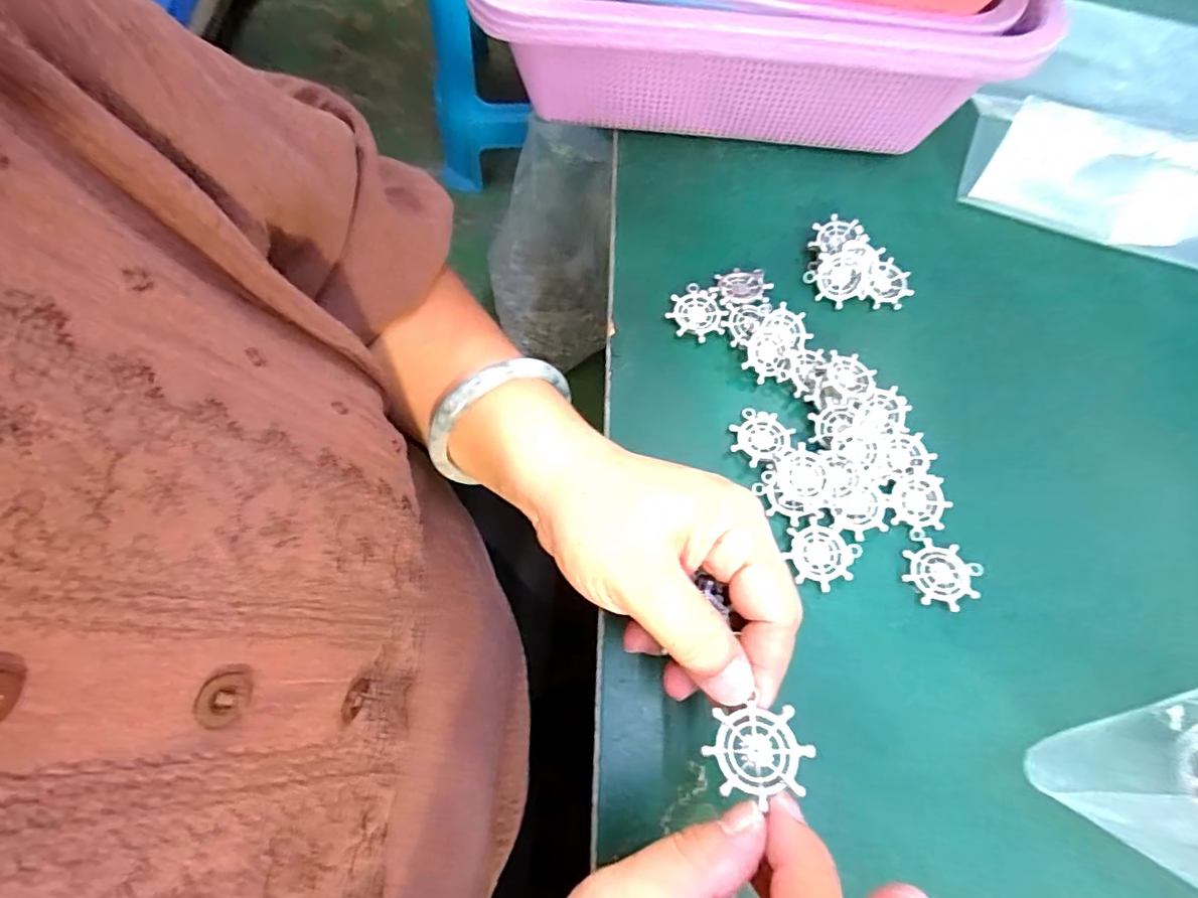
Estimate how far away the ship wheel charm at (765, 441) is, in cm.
29.1
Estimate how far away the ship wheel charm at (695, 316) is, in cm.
31.4
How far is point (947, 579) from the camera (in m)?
0.268
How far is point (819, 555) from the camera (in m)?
0.268
